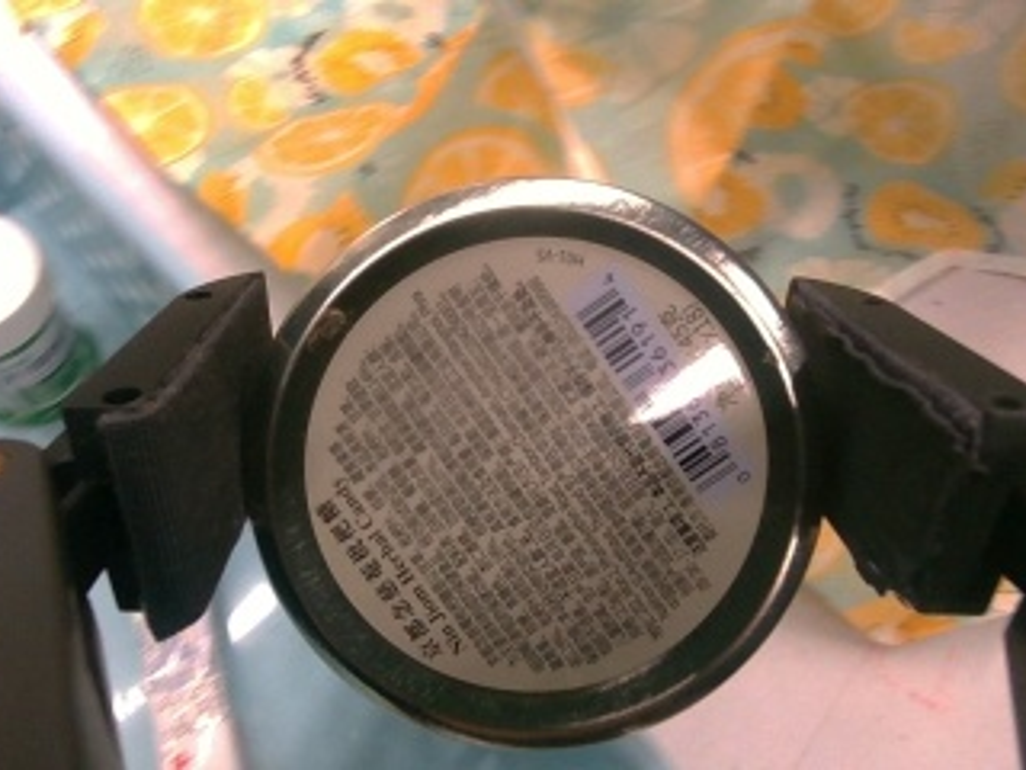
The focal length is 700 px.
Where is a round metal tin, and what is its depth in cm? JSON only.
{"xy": [537, 527], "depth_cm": 7.4}
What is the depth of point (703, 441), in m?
0.074
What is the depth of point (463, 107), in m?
0.202
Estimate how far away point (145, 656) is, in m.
0.176
